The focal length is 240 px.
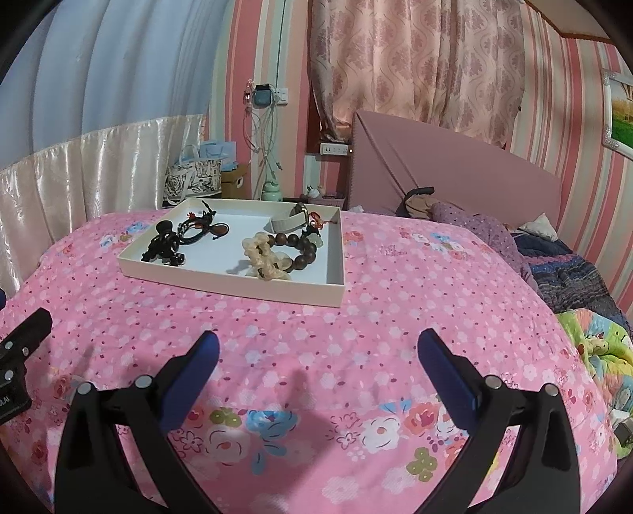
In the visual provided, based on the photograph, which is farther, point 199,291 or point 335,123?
point 335,123

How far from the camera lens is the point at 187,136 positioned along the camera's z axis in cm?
105.6

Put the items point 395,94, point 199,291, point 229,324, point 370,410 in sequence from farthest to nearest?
point 395,94, point 199,291, point 229,324, point 370,410

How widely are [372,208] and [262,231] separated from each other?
3.021 feet

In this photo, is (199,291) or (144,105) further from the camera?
(144,105)

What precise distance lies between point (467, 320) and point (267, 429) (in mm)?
265

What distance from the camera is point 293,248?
15.32 inches

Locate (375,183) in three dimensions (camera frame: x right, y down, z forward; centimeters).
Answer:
(29.9, -39.1, 118.3)

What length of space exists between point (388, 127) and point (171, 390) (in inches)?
52.06

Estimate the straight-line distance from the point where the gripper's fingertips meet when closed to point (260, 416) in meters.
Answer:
0.111

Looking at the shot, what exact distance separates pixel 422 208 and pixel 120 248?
4.034 ft

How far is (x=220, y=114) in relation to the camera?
1.059 meters

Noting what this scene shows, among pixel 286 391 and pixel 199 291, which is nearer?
pixel 286 391

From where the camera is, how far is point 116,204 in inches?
22.42

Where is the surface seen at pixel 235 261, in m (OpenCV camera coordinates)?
(-0.120, 0.003, 0.349)

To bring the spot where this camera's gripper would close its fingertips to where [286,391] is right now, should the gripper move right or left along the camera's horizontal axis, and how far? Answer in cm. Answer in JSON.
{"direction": "left", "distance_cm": 2.8}

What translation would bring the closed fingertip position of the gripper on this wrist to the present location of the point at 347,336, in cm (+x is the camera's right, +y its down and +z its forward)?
(3.2, 4.6, 12.1)

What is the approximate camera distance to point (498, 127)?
1103 mm

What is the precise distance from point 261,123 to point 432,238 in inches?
42.25

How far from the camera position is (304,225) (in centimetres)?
45.1

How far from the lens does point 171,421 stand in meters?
0.057

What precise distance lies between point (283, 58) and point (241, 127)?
1.449ft

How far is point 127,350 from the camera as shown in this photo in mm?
192

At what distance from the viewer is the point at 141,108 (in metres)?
0.505

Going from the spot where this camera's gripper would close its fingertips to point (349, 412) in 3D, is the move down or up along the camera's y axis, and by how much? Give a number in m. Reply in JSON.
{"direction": "down", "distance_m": 0.093}

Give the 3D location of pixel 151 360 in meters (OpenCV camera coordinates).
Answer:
(-0.169, 0.103, 0.190)

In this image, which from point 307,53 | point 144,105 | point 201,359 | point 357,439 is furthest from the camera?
point 307,53
